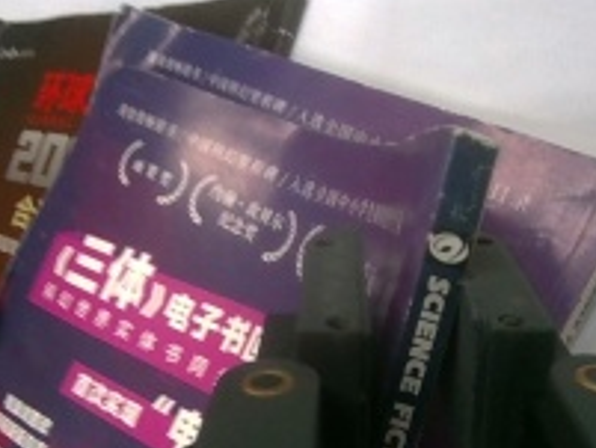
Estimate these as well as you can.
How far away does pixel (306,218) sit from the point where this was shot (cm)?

Roughly 15.4 centimeters.

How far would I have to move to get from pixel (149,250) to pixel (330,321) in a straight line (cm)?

They're about 11.7 centimeters apart.

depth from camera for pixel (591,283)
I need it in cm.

Depth: 12.2 centimeters.

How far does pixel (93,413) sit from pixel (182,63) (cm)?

I get 11.1 centimeters.

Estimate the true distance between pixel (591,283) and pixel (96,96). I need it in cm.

It comes to 16.9 centimeters.

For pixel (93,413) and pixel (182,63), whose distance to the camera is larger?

Pixel (182,63), it's more distant.

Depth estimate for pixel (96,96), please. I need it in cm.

It's 22.2 centimeters away.

